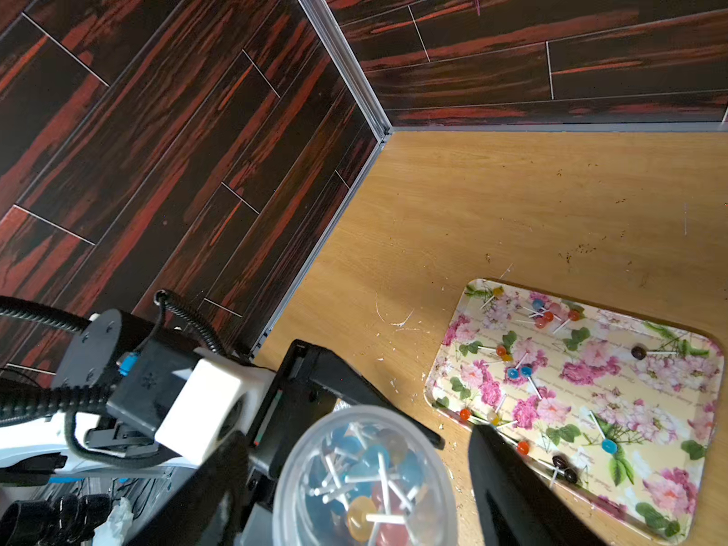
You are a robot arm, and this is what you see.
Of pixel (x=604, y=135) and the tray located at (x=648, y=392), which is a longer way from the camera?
pixel (x=604, y=135)

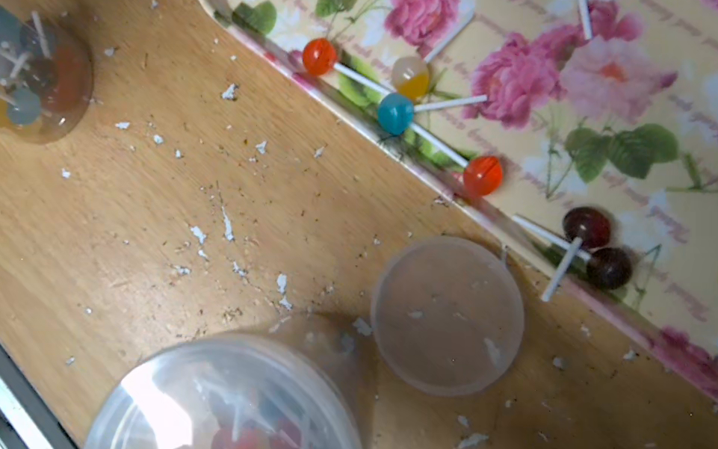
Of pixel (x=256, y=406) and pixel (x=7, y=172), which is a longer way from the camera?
pixel (x=7, y=172)

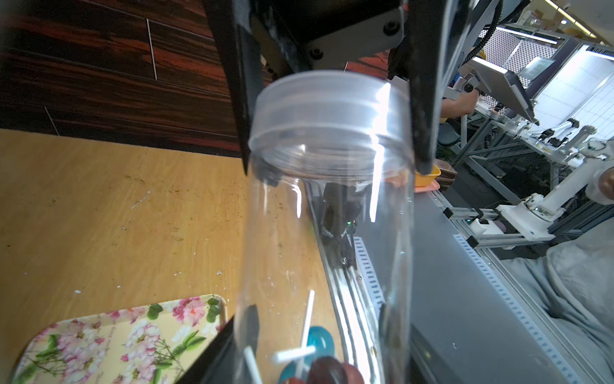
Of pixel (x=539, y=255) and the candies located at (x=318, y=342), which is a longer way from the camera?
pixel (x=539, y=255)

